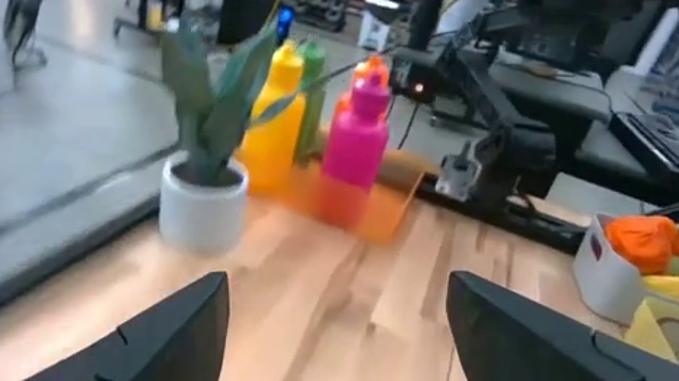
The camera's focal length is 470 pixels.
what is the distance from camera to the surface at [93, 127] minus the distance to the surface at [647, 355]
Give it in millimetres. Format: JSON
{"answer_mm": 2519}

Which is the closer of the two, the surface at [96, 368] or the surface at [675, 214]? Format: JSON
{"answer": "surface at [96, 368]"}

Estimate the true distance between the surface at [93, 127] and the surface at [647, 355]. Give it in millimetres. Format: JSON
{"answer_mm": 2930}

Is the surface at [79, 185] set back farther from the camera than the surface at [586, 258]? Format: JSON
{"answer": true}

